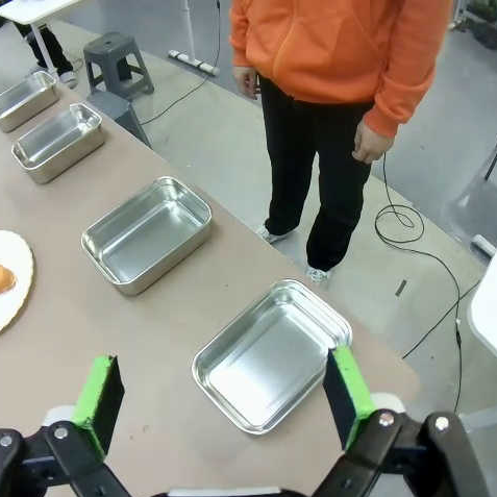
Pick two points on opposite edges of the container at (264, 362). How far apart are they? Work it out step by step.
Real size: about 18.4 cm
Opposite edges: (219, 406), (325, 303)
Apparent size = sqrt((325 - 219)^2 + (406 - 303)^2) = 148 px
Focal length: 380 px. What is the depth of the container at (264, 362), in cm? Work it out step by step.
Depth = focal length * real size / apparent size = 380 * 18.4 / 148 = 47.2 cm
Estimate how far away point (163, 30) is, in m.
2.798
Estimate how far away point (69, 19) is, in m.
3.381
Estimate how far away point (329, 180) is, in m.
1.015
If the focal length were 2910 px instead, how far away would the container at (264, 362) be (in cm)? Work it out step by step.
Depth = focal length * real size / apparent size = 2910 * 18.4 / 148 = 361.8 cm
